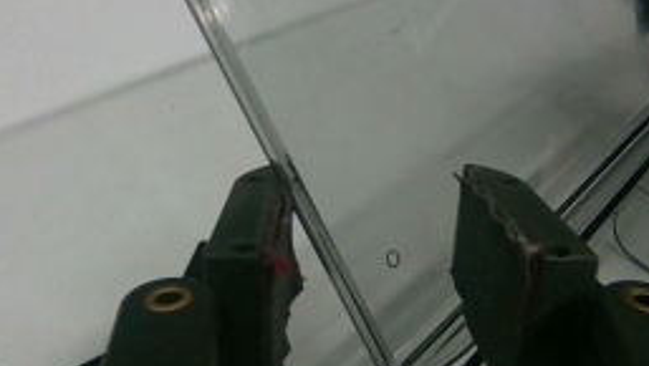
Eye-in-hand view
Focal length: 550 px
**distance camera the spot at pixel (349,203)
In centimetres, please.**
About 10.9 centimetres

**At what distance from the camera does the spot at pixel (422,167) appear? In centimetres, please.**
About 12.7 centimetres

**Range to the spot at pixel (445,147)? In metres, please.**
About 0.135 metres

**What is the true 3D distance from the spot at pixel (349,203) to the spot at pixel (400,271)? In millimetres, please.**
About 17 millimetres

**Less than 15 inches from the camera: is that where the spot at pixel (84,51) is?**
Yes

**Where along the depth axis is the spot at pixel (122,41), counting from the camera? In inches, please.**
About 9.1 inches

